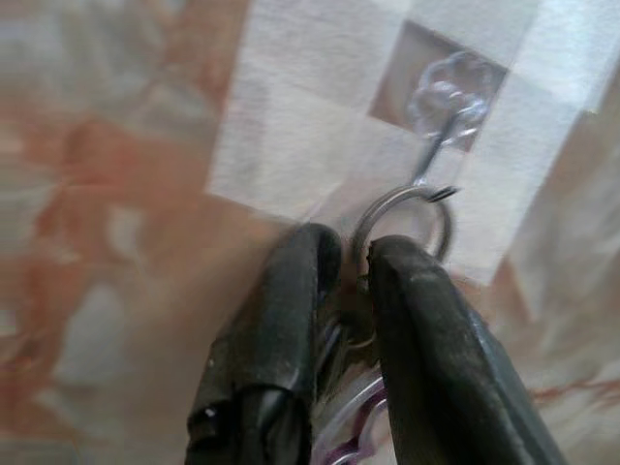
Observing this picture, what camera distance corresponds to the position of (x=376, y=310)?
0.09 m

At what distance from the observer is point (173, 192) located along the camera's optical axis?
0.306 ft

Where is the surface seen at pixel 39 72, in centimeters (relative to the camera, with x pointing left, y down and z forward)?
(5.3, -3.0, 7.7)

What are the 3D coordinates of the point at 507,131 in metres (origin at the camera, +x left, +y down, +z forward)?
(-0.057, -0.027, 0.111)

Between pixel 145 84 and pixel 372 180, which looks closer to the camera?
pixel 145 84

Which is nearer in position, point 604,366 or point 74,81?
point 74,81

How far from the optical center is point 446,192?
11.3 centimetres

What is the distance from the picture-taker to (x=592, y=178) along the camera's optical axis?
128mm

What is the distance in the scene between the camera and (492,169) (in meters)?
0.12

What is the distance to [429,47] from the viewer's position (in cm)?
9.5

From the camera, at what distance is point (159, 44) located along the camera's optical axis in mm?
80

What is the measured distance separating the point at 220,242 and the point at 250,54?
46mm

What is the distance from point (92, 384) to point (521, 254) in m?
0.14

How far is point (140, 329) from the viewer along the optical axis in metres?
0.11

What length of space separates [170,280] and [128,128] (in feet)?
0.13

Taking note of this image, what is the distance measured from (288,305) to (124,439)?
9.2 cm
